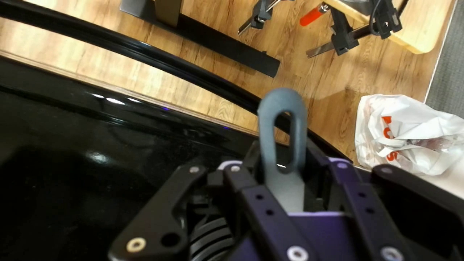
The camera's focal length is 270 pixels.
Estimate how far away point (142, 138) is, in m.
0.255
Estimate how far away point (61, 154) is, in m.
0.240
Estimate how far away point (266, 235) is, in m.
0.075
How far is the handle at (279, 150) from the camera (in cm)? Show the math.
True size: about 2.7 cm
Opposite edges: (260, 150), (306, 150)
Size in the image = 306 - 260 = 46 px
Distance from the camera = focal length * true size / size in the image = 270 * 2.7 / 46 = 15.8 cm
